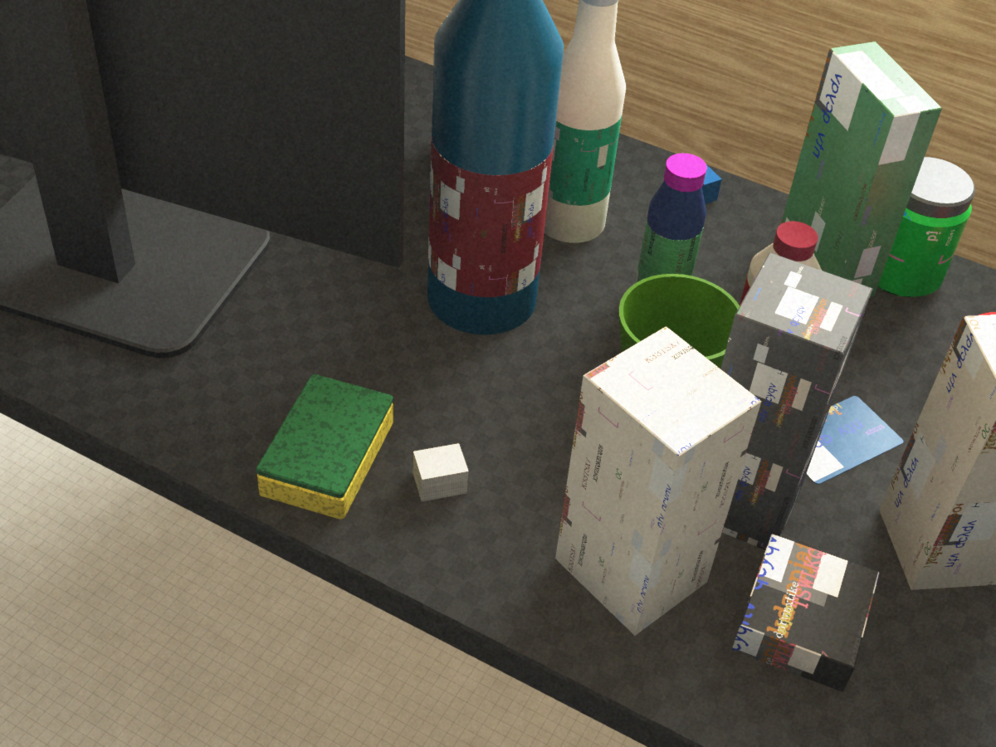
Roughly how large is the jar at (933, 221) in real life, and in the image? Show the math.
Real size ≈ 11.1 cm
Edge pixels: (907, 296), (954, 165)
Size in the image = √((954 − 907)² + (296 − 165)²) = 139 px
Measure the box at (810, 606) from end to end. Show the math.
Real size ≈ 8.2 cm
Edge pixels: (788, 670), (829, 555)
Size in the image = √((829 − 788)² + (670 − 555)²) = 122 px
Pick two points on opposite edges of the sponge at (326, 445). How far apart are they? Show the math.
Real size ≈ 6.8 cm
Edge pixels: (282, 423), (370, 467)
Size in the image = √((370 − 282)² + (467 − 423)²) = 98 px
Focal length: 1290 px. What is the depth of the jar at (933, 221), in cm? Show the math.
Distance = focal length × real size / size in the image = 1290 × 11.1 / 139 = 103.0 cm
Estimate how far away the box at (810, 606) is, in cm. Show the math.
Distance = focal length × real size / size in the image = 1290 × 8.2 / 122 = 86.7 cm
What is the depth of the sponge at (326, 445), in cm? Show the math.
Distance = focal length × real size / size in the image = 1290 × 6.8 / 98 = 89.5 cm
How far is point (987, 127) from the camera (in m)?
1.354
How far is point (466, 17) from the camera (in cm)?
84.4
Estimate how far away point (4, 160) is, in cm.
113.0
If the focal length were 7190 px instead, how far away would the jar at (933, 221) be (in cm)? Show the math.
Distance = focal length × real size / size in the image = 7190 × 11.1 / 139 = 574.2 cm
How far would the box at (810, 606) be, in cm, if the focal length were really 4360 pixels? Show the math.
Distance = focal length × real size / size in the image = 4360 × 8.2 / 122 = 293.0 cm
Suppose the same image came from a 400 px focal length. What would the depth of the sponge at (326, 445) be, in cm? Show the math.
Distance = focal length × real size / size in the image = 400 × 6.8 / 98 = 27.8 cm
